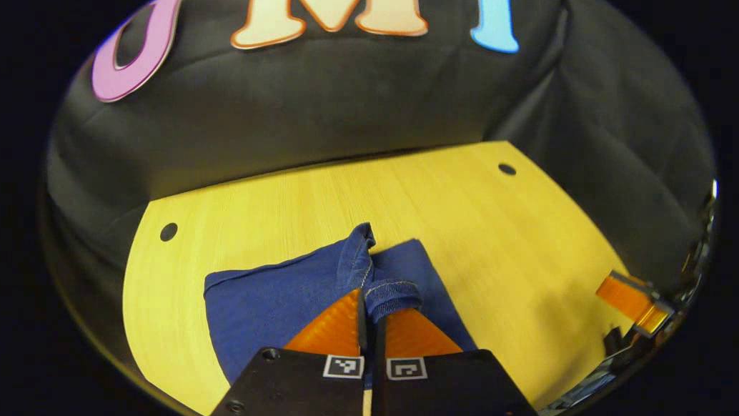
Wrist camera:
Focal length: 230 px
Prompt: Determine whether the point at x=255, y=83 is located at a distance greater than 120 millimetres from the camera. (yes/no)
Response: yes

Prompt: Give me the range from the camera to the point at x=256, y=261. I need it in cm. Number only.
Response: 34.2

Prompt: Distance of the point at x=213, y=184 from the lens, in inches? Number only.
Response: 17.8

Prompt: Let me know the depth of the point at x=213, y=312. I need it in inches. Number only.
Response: 8.3

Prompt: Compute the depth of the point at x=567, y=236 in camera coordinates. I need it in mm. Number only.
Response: 337

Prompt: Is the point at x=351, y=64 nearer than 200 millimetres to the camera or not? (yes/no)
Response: no

